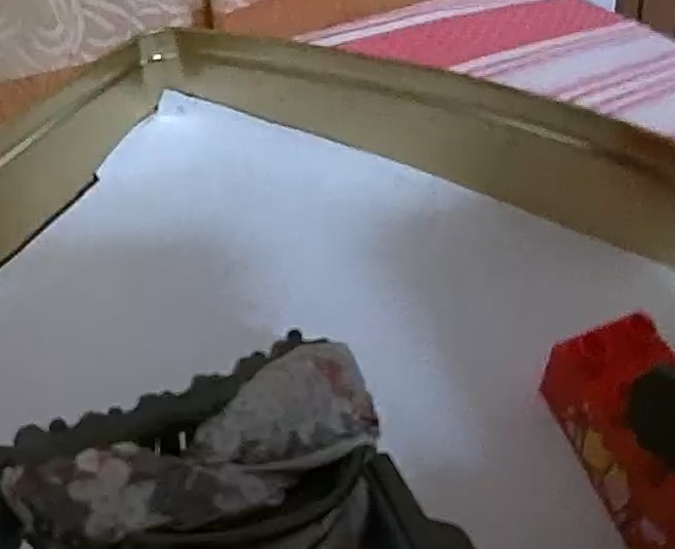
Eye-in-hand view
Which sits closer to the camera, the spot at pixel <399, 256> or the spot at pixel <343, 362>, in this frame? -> the spot at pixel <343, 362>
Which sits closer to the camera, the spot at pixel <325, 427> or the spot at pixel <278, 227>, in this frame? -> the spot at pixel <325, 427>
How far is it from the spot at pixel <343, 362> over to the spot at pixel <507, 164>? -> 4.7 inches
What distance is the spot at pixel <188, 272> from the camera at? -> 7.8 inches
